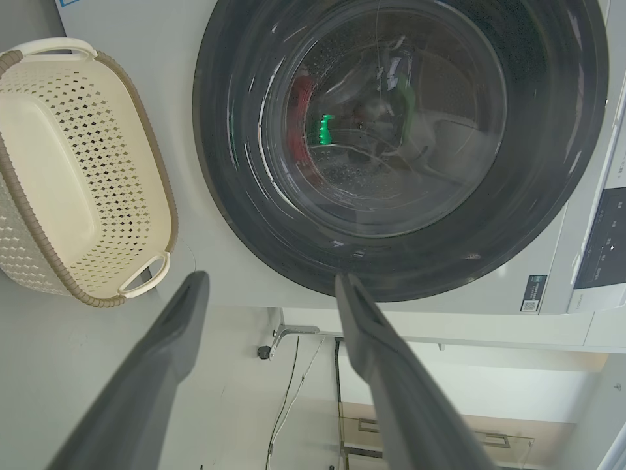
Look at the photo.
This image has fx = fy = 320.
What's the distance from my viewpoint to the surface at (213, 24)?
33.2 cm
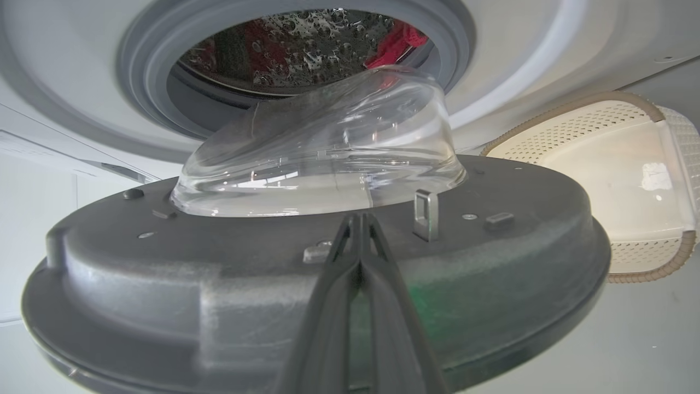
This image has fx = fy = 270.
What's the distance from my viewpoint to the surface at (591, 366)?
41.2 cm
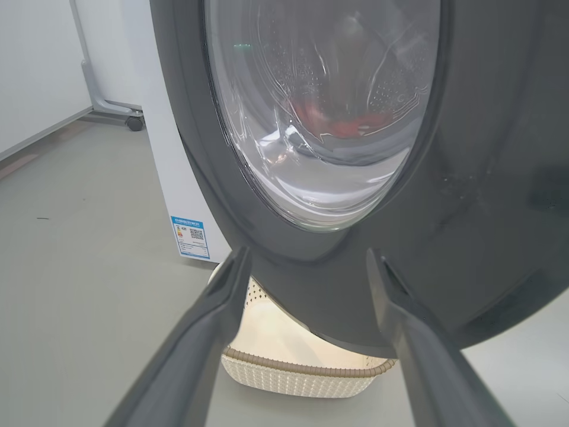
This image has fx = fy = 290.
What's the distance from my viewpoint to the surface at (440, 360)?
6.1 cm
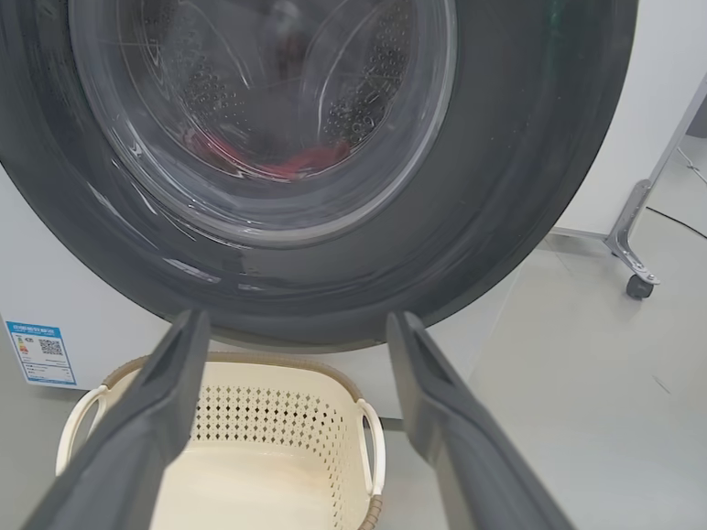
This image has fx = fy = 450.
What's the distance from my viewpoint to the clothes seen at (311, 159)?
44.5 cm
